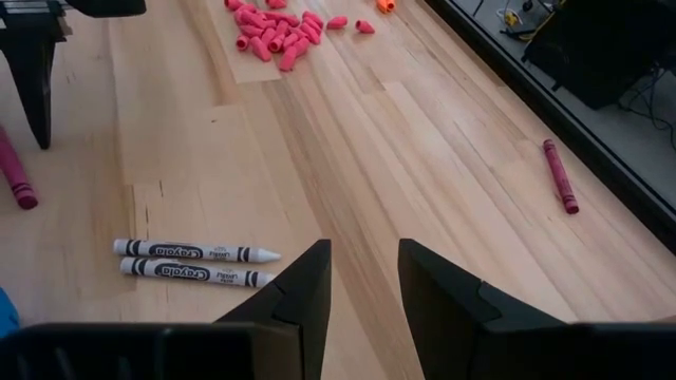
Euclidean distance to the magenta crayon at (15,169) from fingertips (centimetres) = 23.0
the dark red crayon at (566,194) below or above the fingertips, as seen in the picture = above
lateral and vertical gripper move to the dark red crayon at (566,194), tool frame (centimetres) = right by 18.5 / down by 4.9
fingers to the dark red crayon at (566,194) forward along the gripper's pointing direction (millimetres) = 176
